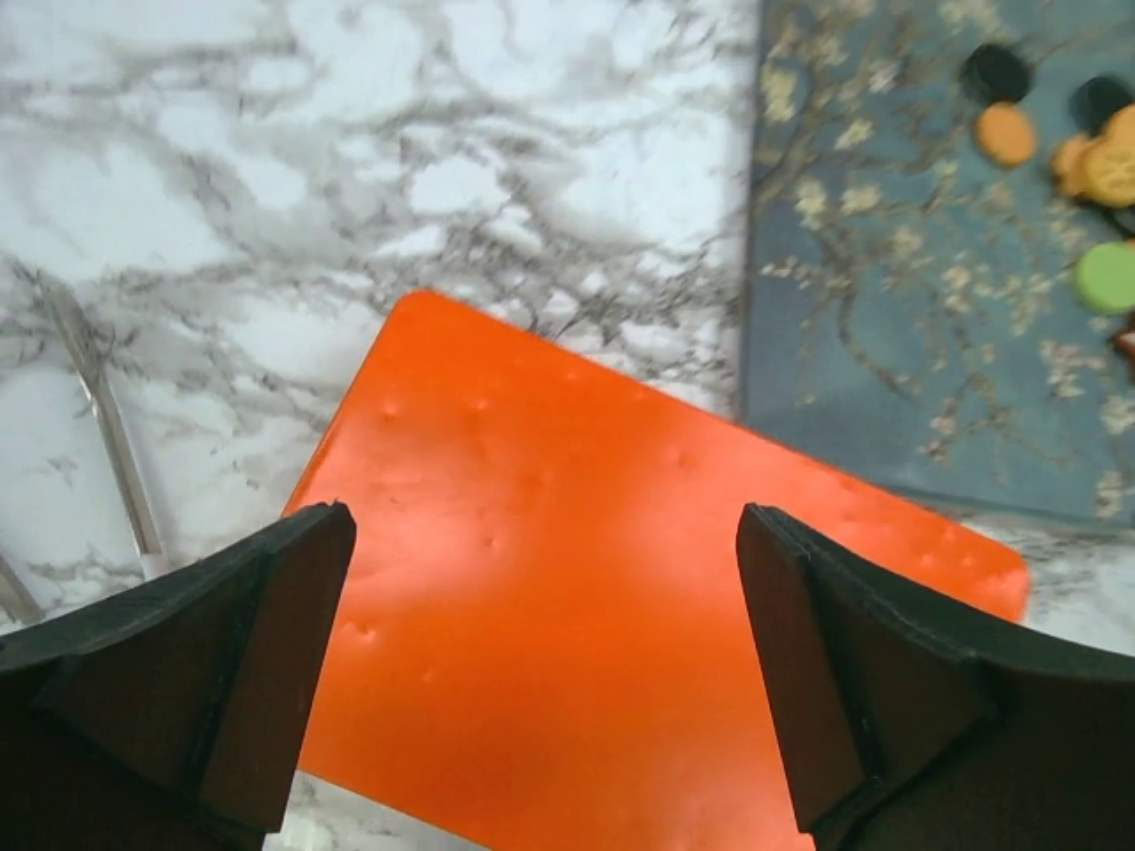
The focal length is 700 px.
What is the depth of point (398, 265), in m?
0.385
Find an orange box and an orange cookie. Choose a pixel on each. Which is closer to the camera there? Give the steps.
Orange box: pixel (541, 681), depth ≈ 27.2 cm
Orange cookie: pixel (1002, 132), depth ≈ 45.5 cm
Compare the depths: 27.2 < 45.5
Answer: orange box
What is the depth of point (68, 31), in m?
0.393
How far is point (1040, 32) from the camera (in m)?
0.497
